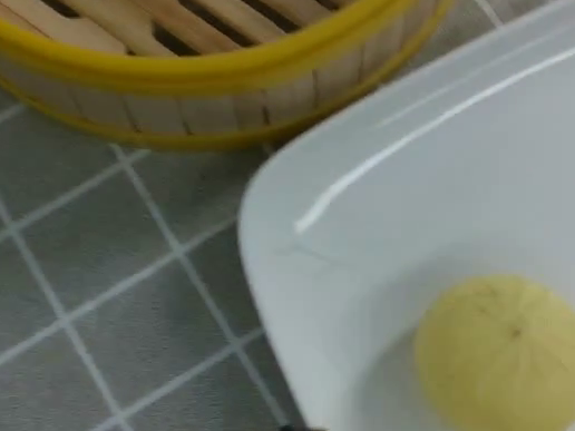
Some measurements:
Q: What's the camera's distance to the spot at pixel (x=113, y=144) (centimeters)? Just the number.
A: 37.1
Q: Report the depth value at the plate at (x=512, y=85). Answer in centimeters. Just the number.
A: 37.1
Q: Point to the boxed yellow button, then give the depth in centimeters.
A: Not in view.
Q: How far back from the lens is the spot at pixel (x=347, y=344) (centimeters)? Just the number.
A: 34.1
